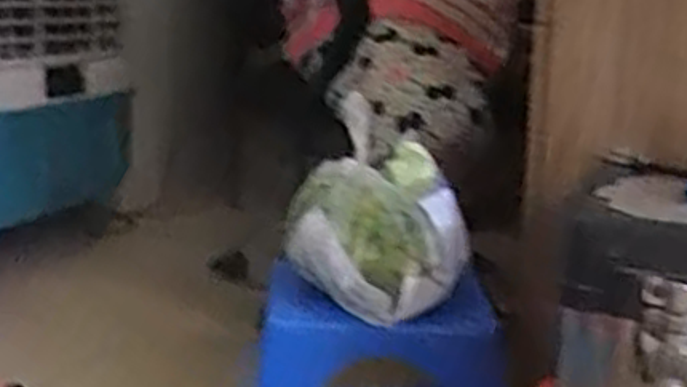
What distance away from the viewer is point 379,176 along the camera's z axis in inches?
39.89

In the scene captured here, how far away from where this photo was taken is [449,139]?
4.223 ft

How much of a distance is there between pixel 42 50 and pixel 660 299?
4.949 feet

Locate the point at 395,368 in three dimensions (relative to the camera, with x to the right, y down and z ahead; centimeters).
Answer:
(5.2, 17.4, 98.6)

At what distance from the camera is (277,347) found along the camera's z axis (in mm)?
975

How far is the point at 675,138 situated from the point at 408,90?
1.215 feet

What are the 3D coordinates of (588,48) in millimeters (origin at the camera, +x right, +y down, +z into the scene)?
(289, -170, 1166)

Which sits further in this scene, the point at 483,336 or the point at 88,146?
the point at 88,146

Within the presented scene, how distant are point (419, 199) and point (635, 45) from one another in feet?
1.019

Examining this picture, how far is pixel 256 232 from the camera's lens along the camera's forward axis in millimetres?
2593

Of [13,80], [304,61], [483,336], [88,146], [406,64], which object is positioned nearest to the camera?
[483,336]

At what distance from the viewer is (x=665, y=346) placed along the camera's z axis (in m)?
0.717

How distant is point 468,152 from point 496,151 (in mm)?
38

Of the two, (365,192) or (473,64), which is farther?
(473,64)

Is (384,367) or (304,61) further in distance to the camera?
(304,61)

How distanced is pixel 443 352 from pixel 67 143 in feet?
4.337

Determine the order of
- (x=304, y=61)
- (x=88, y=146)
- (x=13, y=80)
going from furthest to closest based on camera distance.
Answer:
(x=88, y=146) → (x=13, y=80) → (x=304, y=61)

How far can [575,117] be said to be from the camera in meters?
1.201

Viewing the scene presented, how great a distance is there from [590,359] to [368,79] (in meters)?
0.733

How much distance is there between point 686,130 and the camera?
1.082 metres

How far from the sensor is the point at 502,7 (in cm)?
151.0

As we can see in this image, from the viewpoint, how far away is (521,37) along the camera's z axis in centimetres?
151.7

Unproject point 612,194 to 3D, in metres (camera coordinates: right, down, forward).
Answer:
(0.221, 0.001, 0.813)
